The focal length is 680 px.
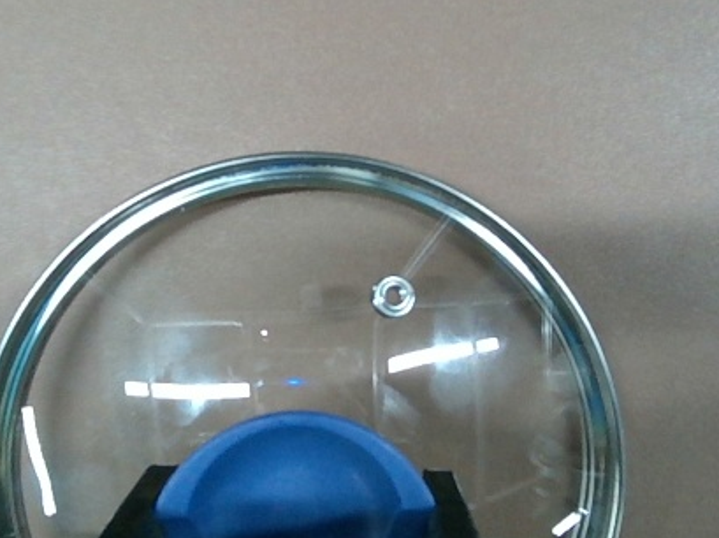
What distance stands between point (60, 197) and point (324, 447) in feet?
0.364

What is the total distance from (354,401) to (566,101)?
0.335ft

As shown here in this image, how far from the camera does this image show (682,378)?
193mm

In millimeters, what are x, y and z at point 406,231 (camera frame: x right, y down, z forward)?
(13, -10, 186)

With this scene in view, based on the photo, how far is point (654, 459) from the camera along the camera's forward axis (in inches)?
7.64

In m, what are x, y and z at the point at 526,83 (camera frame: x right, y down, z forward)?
(0.046, -0.051, 0.190)

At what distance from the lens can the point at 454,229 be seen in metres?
0.184

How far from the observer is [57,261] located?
17.8cm

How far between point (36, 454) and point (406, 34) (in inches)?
6.15

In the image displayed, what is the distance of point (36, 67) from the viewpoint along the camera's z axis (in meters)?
0.190

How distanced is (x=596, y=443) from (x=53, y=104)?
0.178 metres

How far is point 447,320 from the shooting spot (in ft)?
0.618

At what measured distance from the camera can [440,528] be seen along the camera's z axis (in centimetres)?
13.1

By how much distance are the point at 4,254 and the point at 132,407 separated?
0.058 meters

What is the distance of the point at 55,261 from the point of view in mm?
193

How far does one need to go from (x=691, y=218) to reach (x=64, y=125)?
7.03 inches

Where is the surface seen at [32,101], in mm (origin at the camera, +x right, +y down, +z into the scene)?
(-93, -48, 191)

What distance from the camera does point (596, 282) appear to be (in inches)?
7.56
